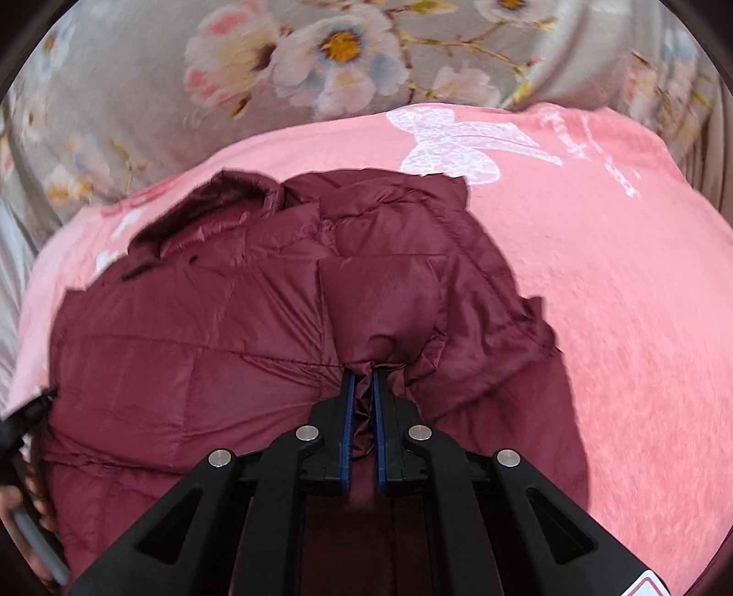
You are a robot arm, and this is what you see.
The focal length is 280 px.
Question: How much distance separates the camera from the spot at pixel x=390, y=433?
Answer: 3.1 inches

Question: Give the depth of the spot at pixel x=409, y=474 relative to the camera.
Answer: 2.5 inches

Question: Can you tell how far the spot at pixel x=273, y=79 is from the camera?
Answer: 12.8 inches

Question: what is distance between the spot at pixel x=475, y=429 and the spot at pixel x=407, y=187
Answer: 5.7 inches

